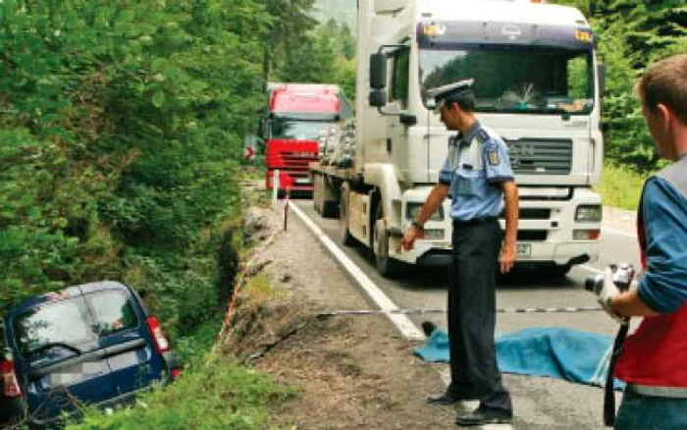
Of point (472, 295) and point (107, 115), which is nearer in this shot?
point (472, 295)

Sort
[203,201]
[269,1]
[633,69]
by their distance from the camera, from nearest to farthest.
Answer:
[203,201]
[633,69]
[269,1]

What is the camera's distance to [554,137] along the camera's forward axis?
32.9ft

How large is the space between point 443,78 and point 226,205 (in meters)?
8.64

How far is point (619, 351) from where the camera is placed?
2.80m

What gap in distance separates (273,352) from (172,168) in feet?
24.5

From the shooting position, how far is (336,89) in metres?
29.1

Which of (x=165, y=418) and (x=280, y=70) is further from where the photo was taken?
(x=280, y=70)

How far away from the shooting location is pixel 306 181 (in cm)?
2770

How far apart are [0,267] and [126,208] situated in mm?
4491

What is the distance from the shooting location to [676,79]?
8.10 ft

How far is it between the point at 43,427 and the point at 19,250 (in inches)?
71.5

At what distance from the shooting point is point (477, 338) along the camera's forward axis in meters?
5.30

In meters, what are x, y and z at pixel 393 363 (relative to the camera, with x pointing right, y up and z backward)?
(0.39, -1.18, -6.88)

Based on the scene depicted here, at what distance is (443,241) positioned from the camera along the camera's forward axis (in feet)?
33.0

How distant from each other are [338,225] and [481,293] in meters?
13.1

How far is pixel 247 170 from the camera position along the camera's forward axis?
79.6 feet

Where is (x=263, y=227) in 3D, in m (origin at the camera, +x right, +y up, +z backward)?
(-1.62, -0.25, -17.58)

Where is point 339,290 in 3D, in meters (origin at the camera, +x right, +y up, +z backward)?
(-0.05, -0.89, -10.29)

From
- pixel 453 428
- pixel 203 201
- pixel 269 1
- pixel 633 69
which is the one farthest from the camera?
pixel 269 1

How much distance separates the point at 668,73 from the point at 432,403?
12.0 feet

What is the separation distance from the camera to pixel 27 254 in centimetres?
936

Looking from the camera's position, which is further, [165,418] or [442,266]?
[442,266]
